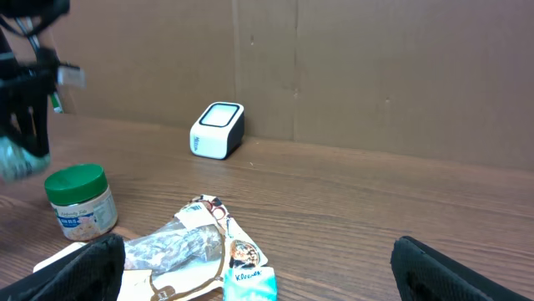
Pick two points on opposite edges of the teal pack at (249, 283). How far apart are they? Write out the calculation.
True span ≈ 5.1 cm
Edges: (224, 283), (275, 283)
Span in the image = 275 − 224 = 51 px
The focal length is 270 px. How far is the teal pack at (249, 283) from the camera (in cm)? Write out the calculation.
Distance = focal length × true span / span in the image = 270 × 5.1 / 51 = 27.0 cm
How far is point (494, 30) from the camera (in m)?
0.452
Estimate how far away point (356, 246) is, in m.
0.347
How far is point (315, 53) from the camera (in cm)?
56.1
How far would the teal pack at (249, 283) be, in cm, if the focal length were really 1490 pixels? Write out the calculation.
Distance = focal length × true span / span in the image = 1490 × 5.1 / 51 = 149.0 cm
